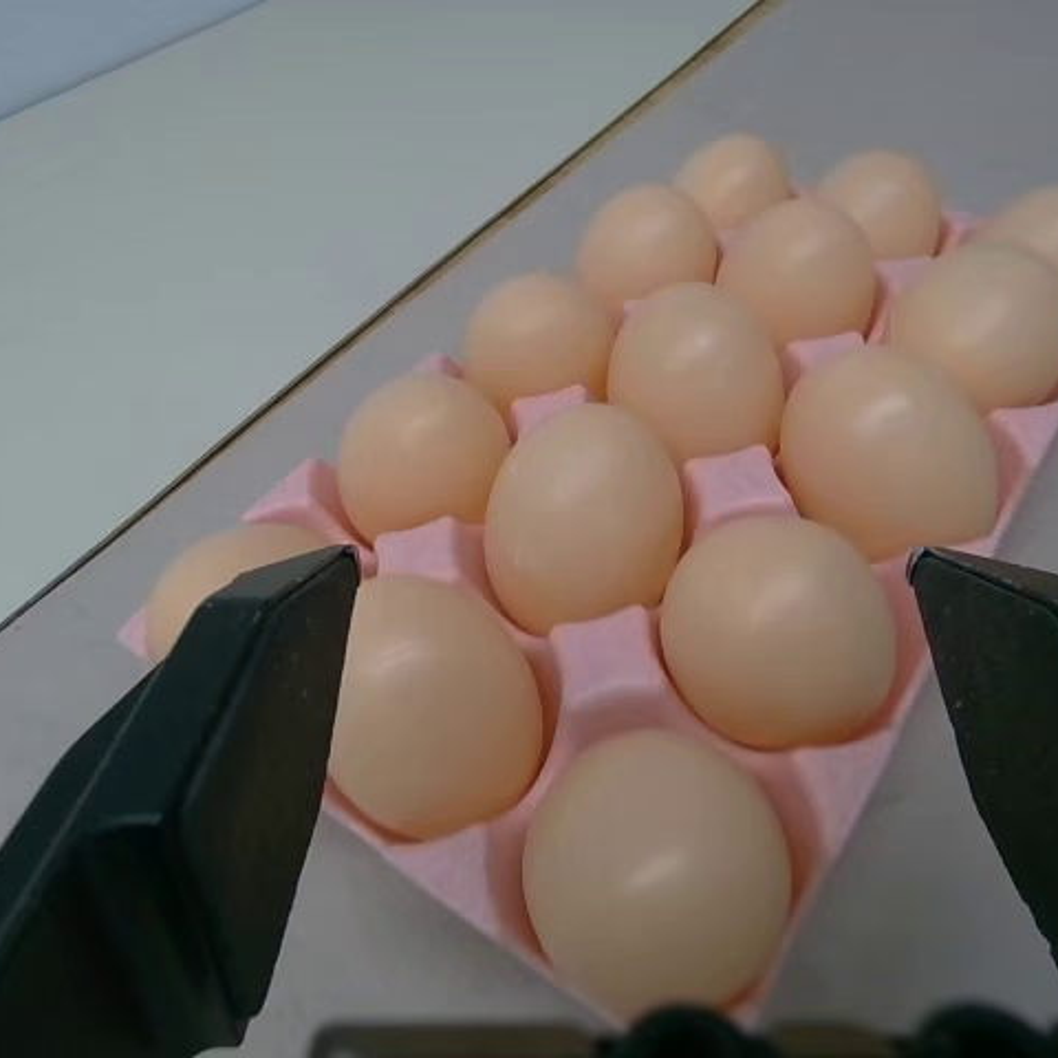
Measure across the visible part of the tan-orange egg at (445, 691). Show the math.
Actual span: about 4.0 cm
Edges: (422, 839), (461, 591)
Span in the image = sqrt((461 - 422)^2 + (839 - 591)^2) = 251 px
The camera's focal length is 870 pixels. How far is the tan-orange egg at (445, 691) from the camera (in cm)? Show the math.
Distance = focal length * actual span / span in the image = 870 * 4.0 / 251 = 13.9 cm
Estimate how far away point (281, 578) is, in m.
0.087
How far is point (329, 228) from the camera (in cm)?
33.2
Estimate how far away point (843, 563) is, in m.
0.139
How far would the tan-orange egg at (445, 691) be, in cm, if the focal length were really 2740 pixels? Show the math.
Distance = focal length * actual span / span in the image = 2740 * 4.0 / 251 = 43.7 cm
